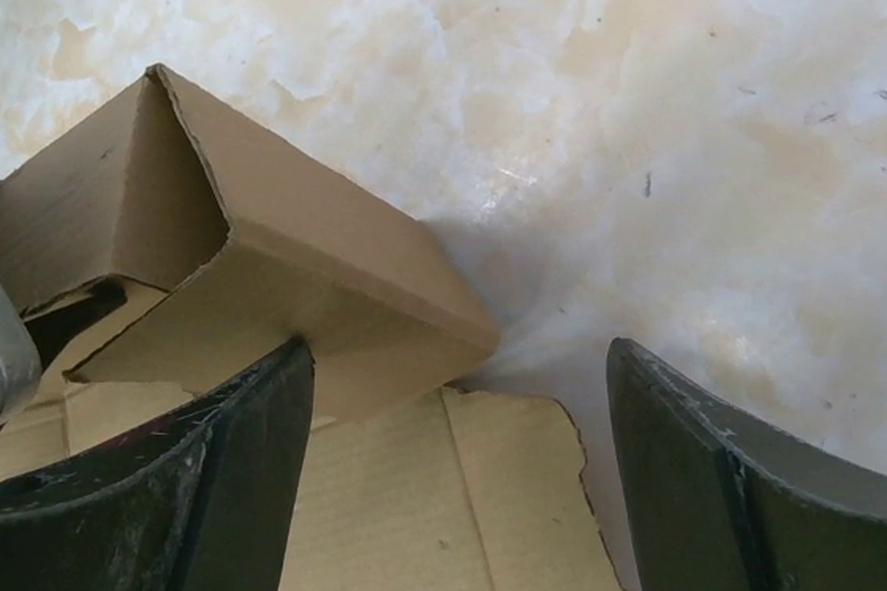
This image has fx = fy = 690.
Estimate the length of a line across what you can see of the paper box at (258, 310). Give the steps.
Real span ≈ 10.7 cm
Endpoints: (23, 166), (402, 398)
Span in pixels = √((402 - 23)² + (398 - 166)²) = 444 px
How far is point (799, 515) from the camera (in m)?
0.06
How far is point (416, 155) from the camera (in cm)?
21.4
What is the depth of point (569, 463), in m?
0.18
